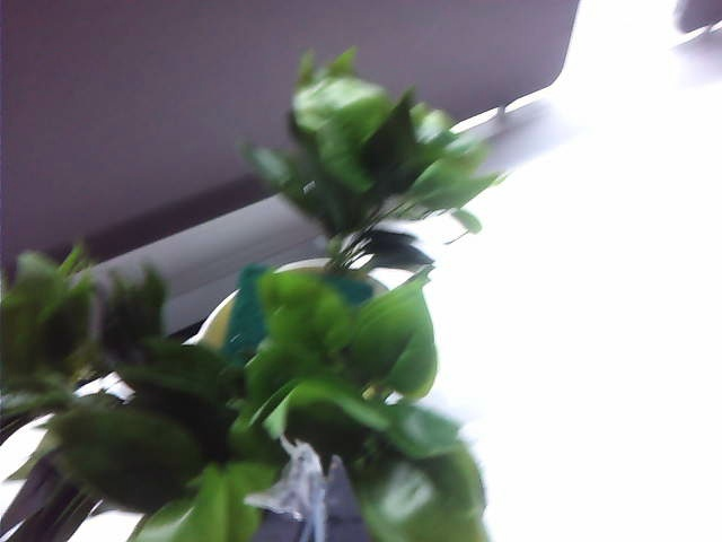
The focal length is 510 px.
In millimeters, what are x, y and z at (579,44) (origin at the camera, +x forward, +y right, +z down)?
(858, 348, -379)

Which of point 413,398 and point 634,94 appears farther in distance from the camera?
point 634,94

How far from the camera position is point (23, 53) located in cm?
41.3

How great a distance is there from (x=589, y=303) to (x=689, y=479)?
0.181 metres

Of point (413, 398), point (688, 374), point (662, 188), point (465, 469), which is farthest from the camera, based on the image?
point (662, 188)

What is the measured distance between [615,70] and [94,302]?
31.83 inches

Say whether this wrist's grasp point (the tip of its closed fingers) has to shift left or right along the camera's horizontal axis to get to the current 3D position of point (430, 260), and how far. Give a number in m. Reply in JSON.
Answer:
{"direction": "right", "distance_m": 0.052}

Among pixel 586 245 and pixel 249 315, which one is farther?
pixel 586 245

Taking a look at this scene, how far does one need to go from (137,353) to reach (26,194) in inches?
11.82

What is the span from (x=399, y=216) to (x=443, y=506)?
208mm

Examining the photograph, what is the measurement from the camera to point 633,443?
0.432m

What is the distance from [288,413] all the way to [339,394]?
2.2cm

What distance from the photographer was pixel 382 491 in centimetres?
22.3

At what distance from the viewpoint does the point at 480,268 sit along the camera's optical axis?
57.1 cm

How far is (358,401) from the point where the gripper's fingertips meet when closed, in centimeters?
12.6

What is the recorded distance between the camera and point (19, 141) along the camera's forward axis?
455 mm

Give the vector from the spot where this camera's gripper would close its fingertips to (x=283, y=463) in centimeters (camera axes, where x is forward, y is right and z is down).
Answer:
(11.8, -2.7, 4.1)

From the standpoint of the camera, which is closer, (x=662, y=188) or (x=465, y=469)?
(x=465, y=469)

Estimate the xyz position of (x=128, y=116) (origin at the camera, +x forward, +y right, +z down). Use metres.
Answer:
(0.483, -0.227, -0.146)

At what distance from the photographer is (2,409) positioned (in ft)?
0.864

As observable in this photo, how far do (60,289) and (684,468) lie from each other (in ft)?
1.523

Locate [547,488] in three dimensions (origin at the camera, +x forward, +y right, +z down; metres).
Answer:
(0.414, 0.142, 0.174)

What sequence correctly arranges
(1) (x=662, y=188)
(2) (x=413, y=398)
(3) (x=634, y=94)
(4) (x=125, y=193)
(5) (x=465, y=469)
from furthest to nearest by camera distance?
(3) (x=634, y=94)
(1) (x=662, y=188)
(4) (x=125, y=193)
(2) (x=413, y=398)
(5) (x=465, y=469)

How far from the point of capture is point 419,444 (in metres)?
0.209

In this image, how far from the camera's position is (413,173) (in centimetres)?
34.5

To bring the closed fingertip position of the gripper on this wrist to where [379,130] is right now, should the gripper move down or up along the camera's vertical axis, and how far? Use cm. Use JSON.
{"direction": "up", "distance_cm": 12.9}

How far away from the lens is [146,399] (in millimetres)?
244
